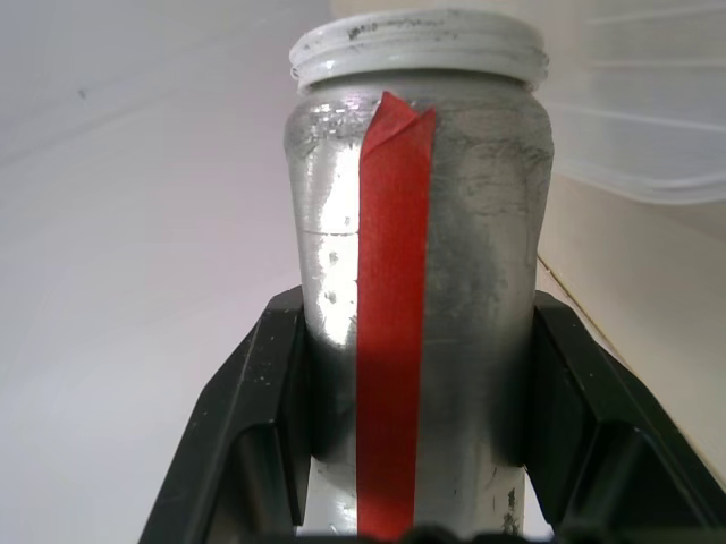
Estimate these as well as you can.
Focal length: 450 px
Q1. How far is pixel 554,494 to the jar at 419,261, in cm? Format: JSON
A1. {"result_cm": 4.2}

Q2. I need to know if pixel 506,60 is closer than 3 centimetres to the camera. Format: JSON
A2. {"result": false}

Q3. How far is the jar at 419,261 from where the picture was taken, in cm? Format: JSON
A3. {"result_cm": 6.0}

Q4. Camera distance of pixel 478,396, in cm? Format: JSON
A4. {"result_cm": 6.7}

Q5. How far does pixel 369,190 lie from the point of view of this shot, in cm? Format: JSON
A5. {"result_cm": 6.0}

Q6. If you measured straight from pixel 524,227 to pixel 501,125 with a ruler, what would you get, in cm? Format: JSON
A6. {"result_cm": 1.5}

Q7. Say whether pixel 524,227 is located less than 4 centimetres from the camera that shot this. Format: JSON
A7. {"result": false}

